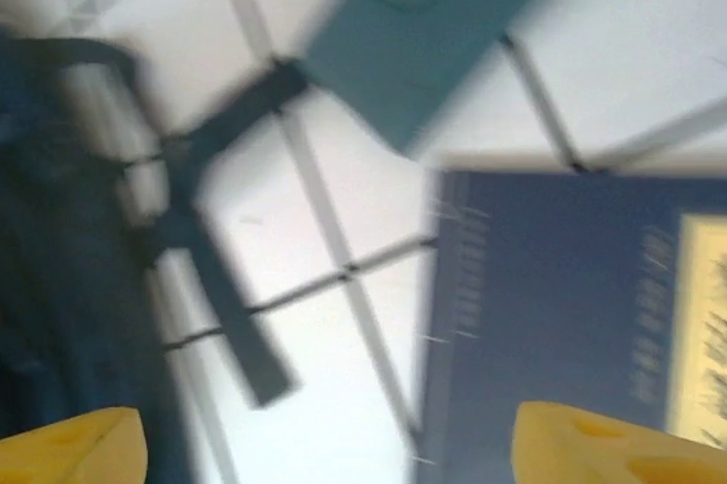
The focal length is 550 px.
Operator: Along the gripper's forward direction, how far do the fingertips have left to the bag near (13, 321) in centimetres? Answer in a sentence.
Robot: The approach-axis offset between the TCP and the bag near (13, 321) is 13.1cm.
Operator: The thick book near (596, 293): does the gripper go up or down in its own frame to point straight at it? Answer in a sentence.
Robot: In the tool frame, pointing straight at the thick book near (596, 293) requires the gripper to move down.
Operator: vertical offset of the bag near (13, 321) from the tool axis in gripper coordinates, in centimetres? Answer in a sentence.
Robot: In the gripper frame, the vertical correction needed to align with the bag near (13, 321) is 7.2cm down.
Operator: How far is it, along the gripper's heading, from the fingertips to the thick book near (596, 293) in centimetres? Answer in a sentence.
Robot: Depth-wise, along the approach, the thick book near (596, 293) lies in front of the fingers by 9.3cm.
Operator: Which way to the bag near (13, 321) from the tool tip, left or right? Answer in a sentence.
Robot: Relative to my fingers, the bag near (13, 321) is on my left.
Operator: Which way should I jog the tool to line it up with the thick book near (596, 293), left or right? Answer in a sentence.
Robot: For alignment with the thick book near (596, 293), the direction of travel is right.
